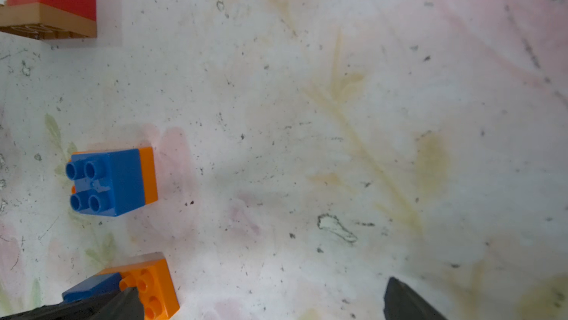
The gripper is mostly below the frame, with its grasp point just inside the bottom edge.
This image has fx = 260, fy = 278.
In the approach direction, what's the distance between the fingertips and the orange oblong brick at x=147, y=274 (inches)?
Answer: 1.8 in
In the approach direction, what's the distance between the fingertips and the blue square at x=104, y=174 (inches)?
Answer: 2.0 in
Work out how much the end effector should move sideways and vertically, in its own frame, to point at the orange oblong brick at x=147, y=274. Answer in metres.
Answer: left 0.070 m, down 0.043 m
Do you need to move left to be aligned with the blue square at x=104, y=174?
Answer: yep
